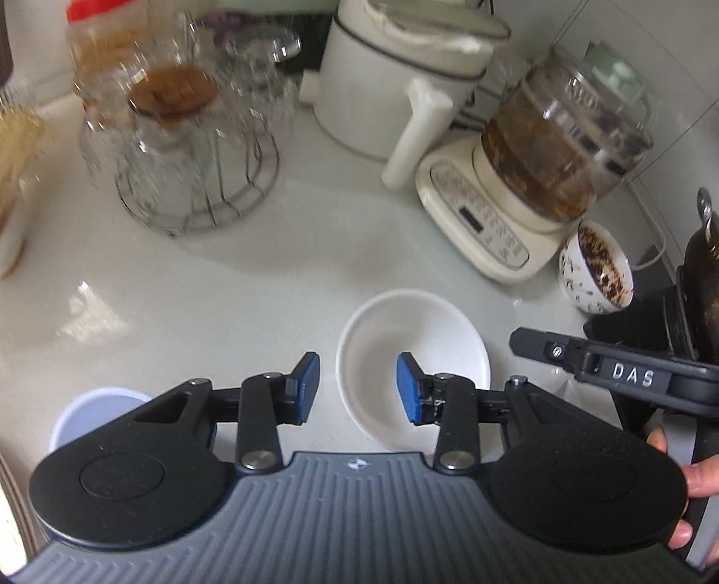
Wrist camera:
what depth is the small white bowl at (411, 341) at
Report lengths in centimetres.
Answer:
28.0 cm
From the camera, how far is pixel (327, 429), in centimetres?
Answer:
23.5 cm
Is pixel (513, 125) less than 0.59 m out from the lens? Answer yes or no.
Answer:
Yes
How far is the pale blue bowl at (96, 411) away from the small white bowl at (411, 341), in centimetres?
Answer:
24.7 cm
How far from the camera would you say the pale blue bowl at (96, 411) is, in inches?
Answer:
6.1 in
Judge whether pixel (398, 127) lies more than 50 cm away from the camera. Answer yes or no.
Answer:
No
